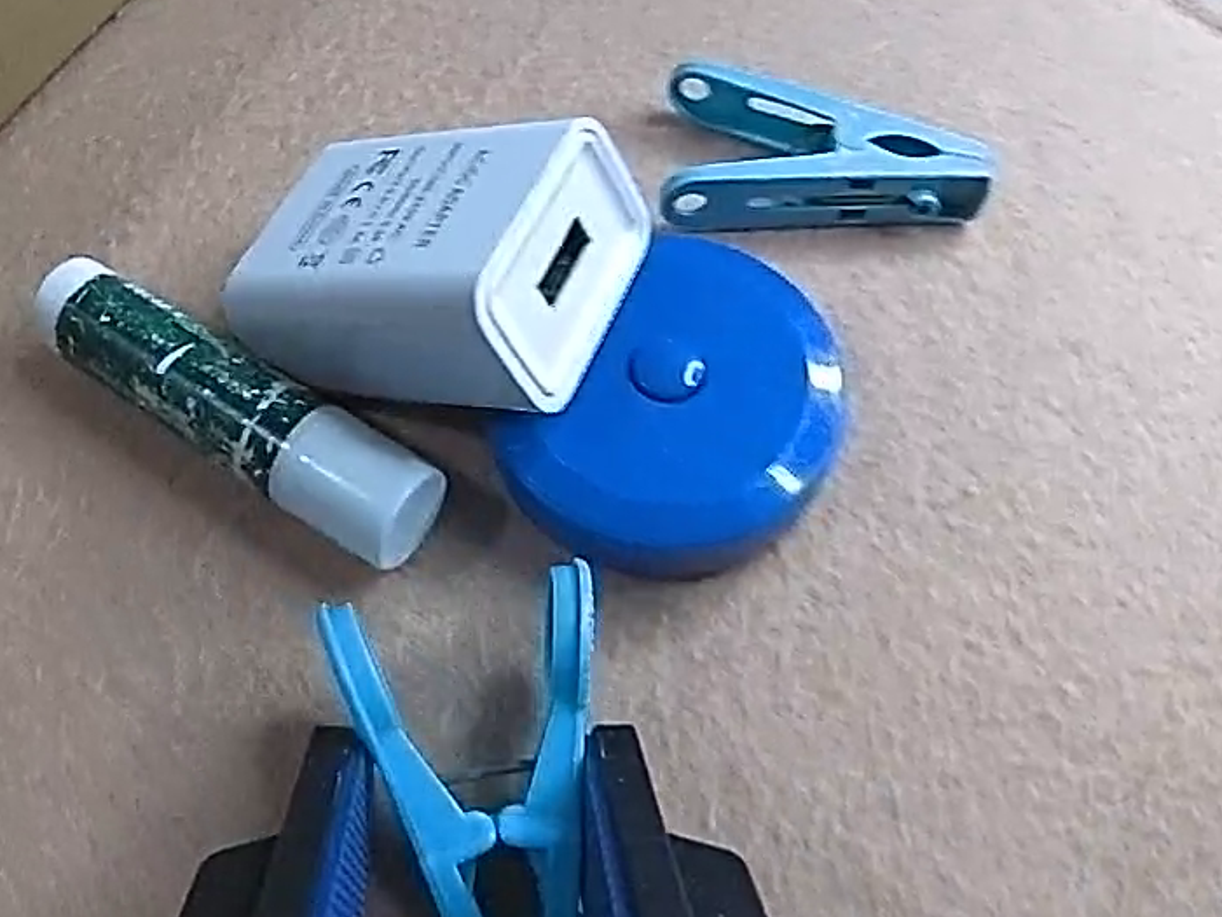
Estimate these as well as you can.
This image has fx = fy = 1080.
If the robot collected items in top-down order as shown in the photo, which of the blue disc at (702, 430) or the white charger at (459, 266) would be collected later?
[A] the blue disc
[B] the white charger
[A]

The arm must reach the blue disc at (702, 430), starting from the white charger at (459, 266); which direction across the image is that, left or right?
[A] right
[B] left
[A]

